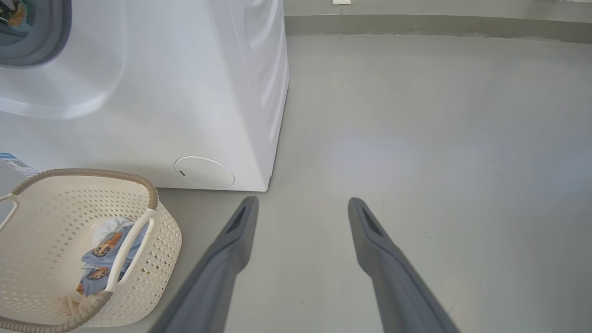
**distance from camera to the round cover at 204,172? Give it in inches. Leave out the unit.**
16.4

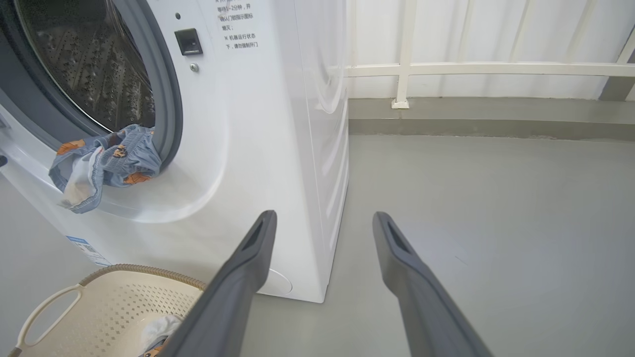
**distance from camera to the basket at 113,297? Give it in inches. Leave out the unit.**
17.1

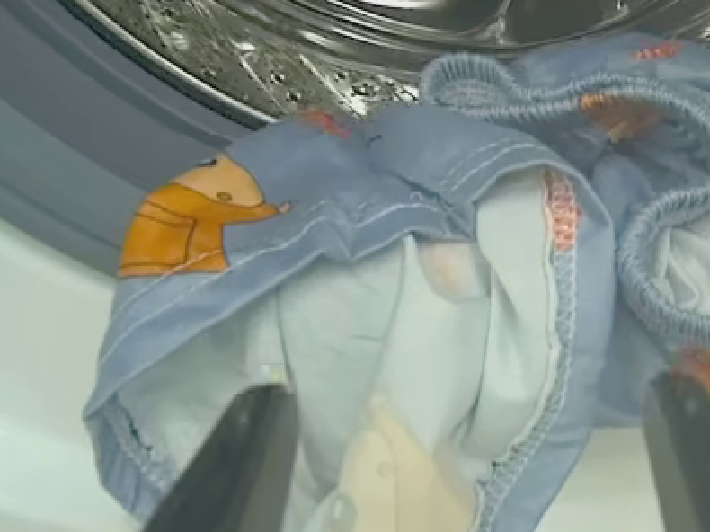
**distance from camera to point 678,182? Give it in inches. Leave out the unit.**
8.0

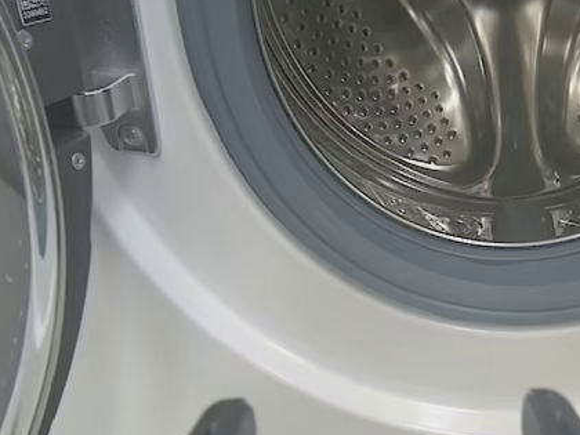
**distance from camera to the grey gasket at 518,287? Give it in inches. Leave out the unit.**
14.7

